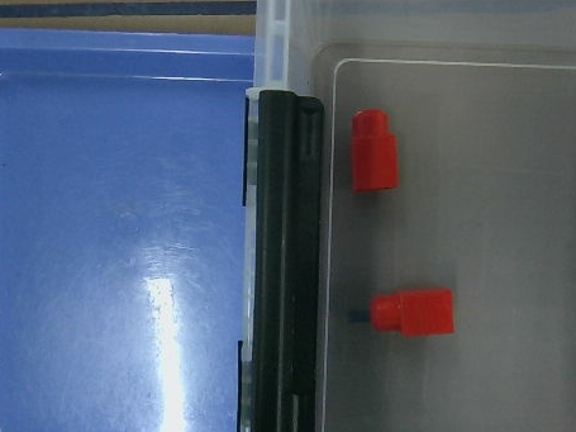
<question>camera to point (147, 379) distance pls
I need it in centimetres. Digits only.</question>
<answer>45.3</answer>
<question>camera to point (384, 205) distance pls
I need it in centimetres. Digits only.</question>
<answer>45.1</answer>
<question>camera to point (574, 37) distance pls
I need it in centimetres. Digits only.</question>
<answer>44.8</answer>
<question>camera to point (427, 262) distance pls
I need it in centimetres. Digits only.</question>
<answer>45.1</answer>
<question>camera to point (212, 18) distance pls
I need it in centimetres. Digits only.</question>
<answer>45.6</answer>
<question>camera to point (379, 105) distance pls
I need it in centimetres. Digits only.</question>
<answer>45.2</answer>
